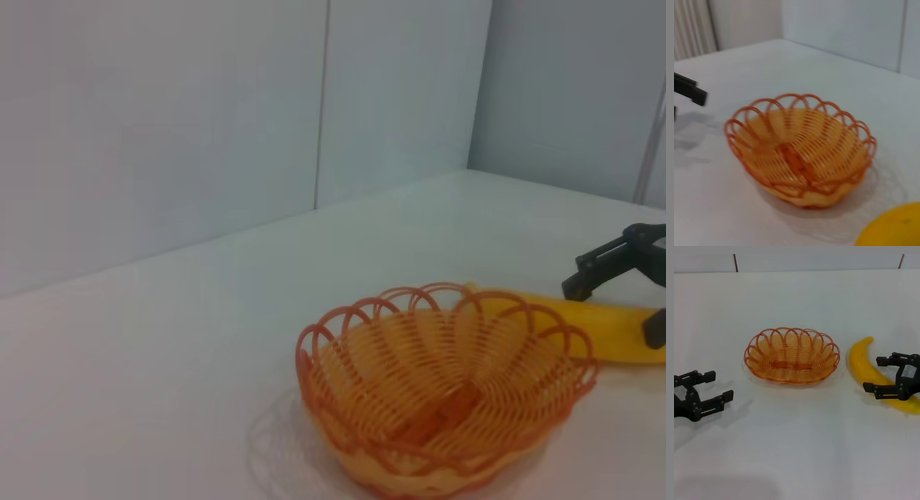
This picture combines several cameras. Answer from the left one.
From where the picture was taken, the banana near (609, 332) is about 15.8 inches away.
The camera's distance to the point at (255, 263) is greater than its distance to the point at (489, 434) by 8.2 inches.
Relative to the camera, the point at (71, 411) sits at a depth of 13.0 inches.
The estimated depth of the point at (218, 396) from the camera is 13.8 inches.
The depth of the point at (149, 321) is 16.9 inches.
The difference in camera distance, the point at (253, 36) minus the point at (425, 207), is -7.3 inches.
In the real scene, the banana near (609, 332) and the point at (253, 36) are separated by 14.4 inches, point to point.
